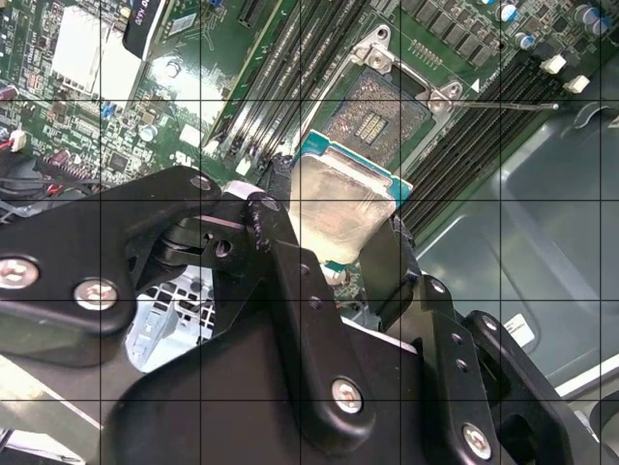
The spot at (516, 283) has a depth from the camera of 21 cm.
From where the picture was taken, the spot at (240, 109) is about 24 cm away.
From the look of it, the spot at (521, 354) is 10 cm from the camera.
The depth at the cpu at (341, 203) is 15 cm.
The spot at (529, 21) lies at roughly 21 cm from the camera.
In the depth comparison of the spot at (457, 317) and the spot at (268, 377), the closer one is the spot at (268, 377).
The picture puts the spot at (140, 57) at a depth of 16 cm.
